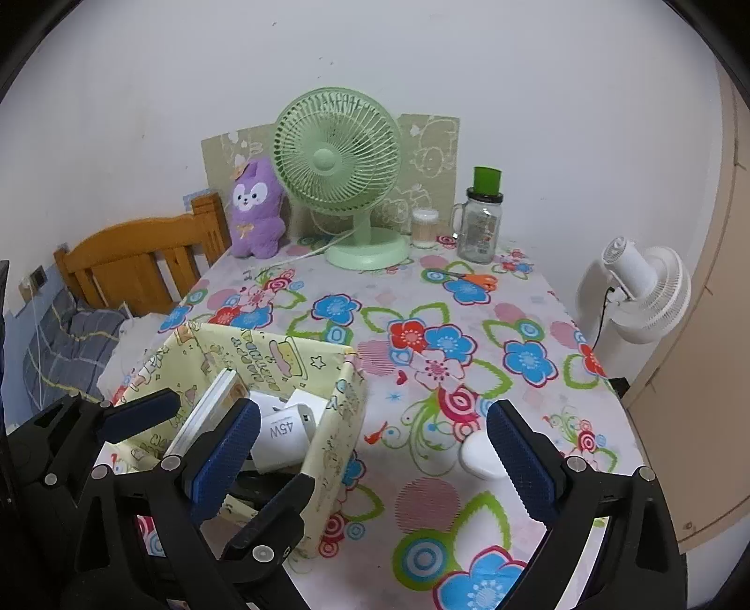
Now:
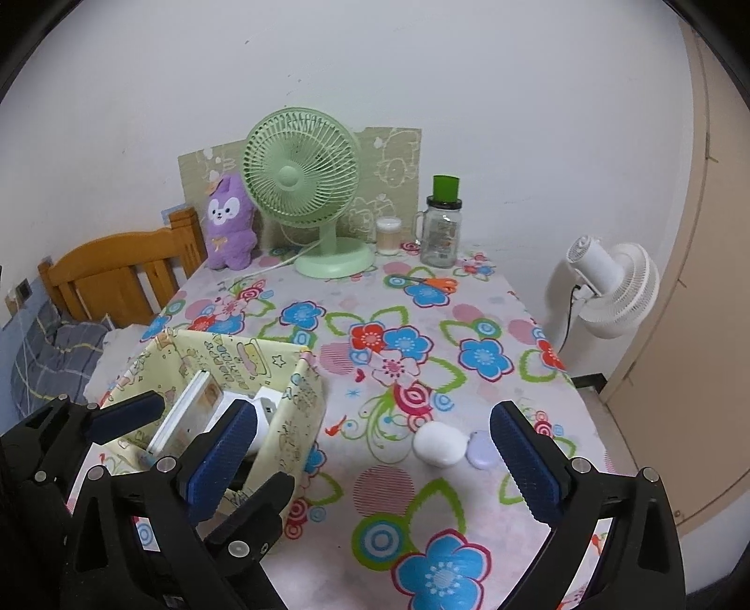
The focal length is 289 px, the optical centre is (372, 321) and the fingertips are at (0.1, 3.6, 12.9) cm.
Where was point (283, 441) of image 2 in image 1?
[327, 458]
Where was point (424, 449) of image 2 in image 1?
[471, 460]
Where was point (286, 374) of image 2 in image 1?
[327, 377]
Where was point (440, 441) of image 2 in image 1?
[488, 452]
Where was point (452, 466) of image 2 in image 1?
[499, 479]
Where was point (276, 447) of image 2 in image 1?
[321, 465]
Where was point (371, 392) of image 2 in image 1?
[413, 396]
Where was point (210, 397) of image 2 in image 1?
[235, 398]
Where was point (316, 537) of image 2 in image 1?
[353, 555]
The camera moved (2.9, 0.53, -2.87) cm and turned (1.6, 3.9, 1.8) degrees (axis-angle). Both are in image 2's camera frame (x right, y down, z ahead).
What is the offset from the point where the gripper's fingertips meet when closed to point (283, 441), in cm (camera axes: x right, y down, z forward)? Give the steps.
Same point in image 1: (327, 458)
Lens distortion: small
With the camera's turn undone = (327, 458) rotated by (-1.6, -3.9, -1.8) degrees = (310, 472)
Shift in y = 472 - 441 = 31 px
Pixels from centre = 472 - 321 = 151 px
Depth = (focal length × move down - pixels from centre × move ahead) / shift = (289 × 0.53 - 151 × (-2.87)) / 31 = (153.17 - (-433.37)) / 31 = 586.54 / 31 = 18.9 cm
Right of the camera ≈ -6.4 cm
Down from the camera ≈ 8.7 cm
Offset = (right, down, depth) - fingertips = (-6.4, 8.7, 18.9) - (0.1, 3.6, 12.9) = (-6.5, 5.1, 6.0) cm
Between the fingers? no
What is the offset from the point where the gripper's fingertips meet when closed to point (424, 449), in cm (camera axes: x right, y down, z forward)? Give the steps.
Same point in image 1: (471, 460)
Lens distortion: too large to triangulate
Depth by eye ≈ 26.1 cm
Right of the camera ≈ 5.1 cm
Down from the camera ≈ 12.6 cm
Offset = (right, down, depth) - fingertips = (5.1, 12.6, 26.1) - (0.1, 3.6, 12.9) = (5.0, 9.0, 13.2) cm
Between the fingers? no
